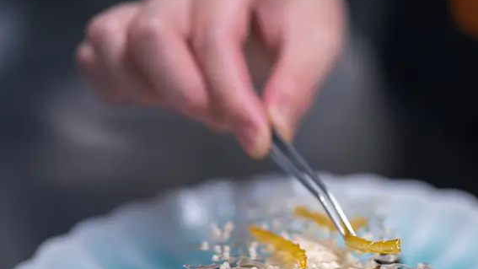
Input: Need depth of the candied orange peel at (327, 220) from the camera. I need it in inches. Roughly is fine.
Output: Approximately 15 inches.
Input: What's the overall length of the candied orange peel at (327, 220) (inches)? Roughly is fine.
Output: Approximately 1 inch.
